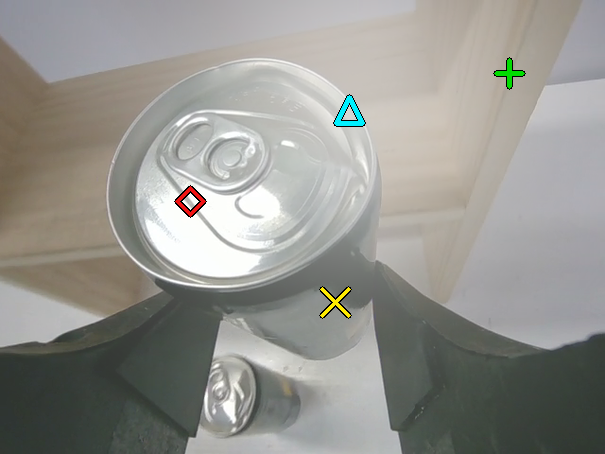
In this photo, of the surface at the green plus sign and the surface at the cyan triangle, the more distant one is the surface at the green plus sign.
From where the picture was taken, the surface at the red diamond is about 101 mm away.
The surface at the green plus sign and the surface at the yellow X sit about 112 mm from each other.
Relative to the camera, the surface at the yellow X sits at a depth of 121 mm.
